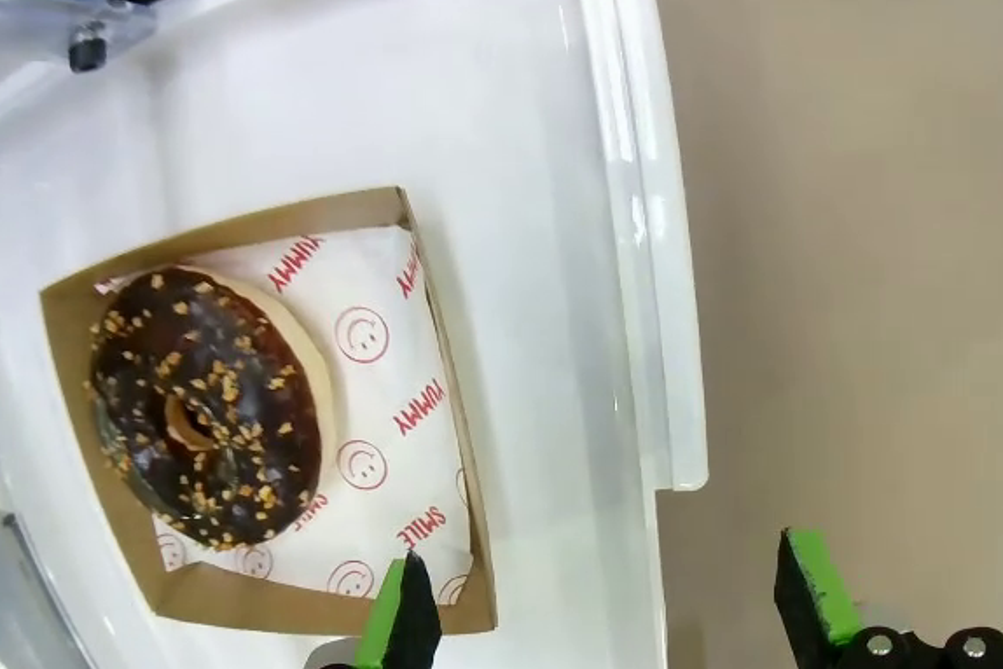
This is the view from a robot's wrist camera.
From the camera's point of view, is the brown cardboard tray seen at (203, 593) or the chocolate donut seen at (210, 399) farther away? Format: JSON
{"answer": "brown cardboard tray"}
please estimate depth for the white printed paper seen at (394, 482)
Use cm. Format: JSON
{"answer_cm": 20.1}
